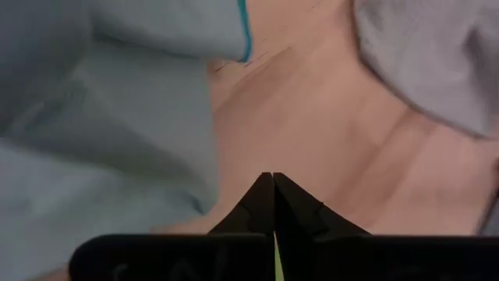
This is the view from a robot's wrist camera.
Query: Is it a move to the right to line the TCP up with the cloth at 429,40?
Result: Yes.
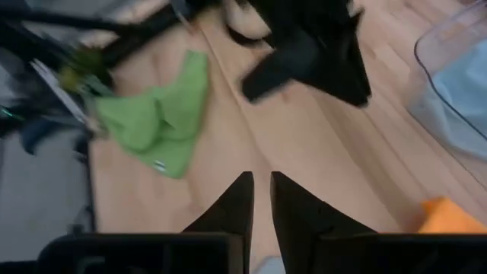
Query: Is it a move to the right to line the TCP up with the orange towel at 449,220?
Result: Yes.
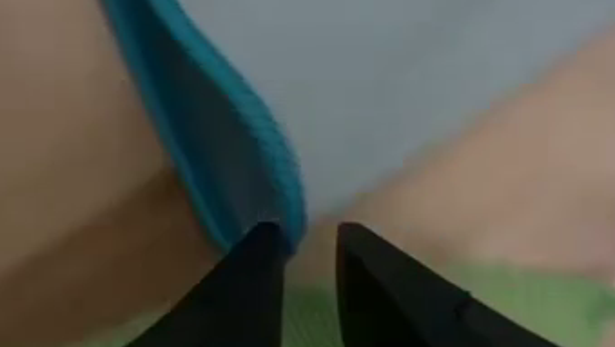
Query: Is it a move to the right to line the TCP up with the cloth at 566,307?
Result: Yes.
